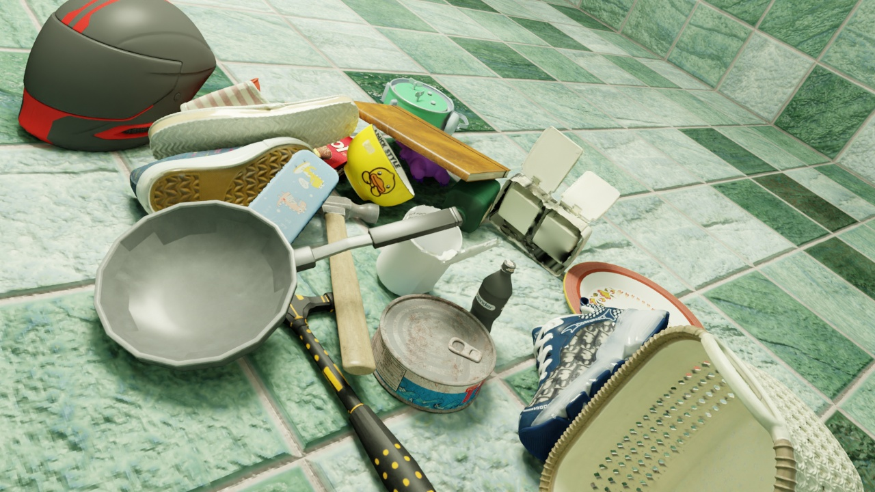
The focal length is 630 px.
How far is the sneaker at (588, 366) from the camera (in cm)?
70.7
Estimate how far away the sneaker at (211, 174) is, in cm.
77.1
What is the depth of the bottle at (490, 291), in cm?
71.9
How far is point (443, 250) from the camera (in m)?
0.680
